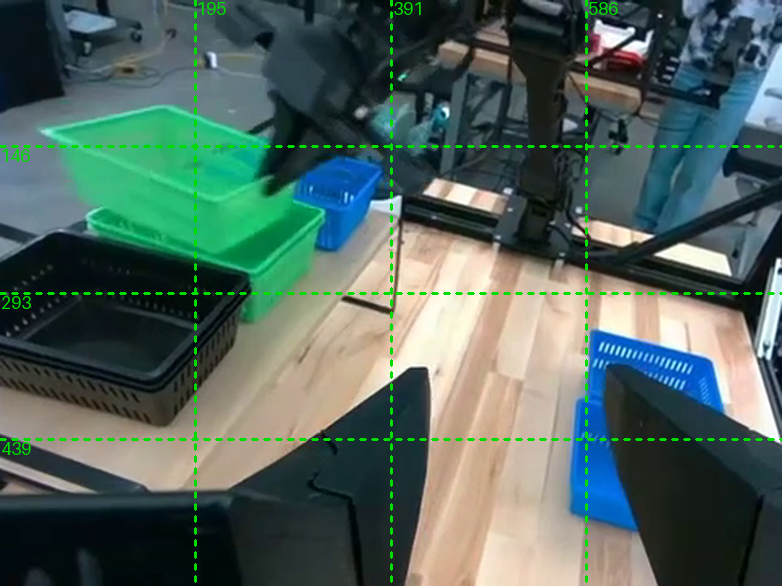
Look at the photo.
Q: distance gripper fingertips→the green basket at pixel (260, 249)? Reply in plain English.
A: Distance from the claw tips to the green basket at pixel (260, 249) is estimated at 38.0 cm.
